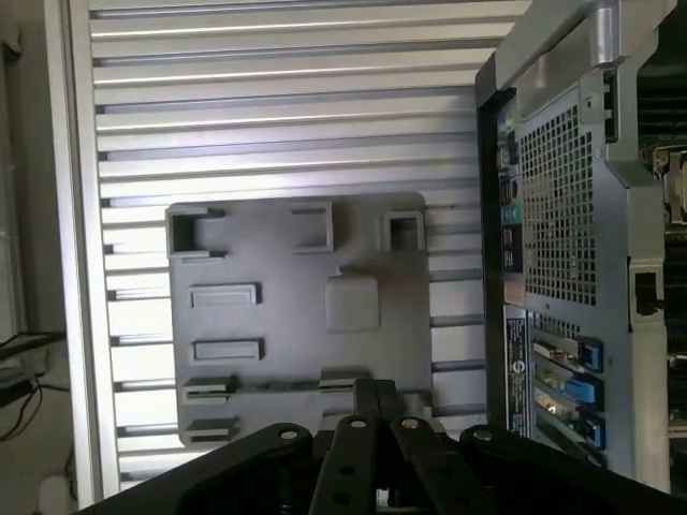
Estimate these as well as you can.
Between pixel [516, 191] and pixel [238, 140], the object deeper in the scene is pixel [238, 140].
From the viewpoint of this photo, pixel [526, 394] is 35 cm away.
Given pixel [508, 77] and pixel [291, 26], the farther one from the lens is pixel [291, 26].
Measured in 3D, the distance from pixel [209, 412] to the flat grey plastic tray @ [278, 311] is 10 cm.
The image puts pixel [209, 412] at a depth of 36 cm.
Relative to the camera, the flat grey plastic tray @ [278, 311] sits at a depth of 35 cm.
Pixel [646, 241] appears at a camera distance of 19 cm.
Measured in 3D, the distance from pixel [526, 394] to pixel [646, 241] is 19 cm.
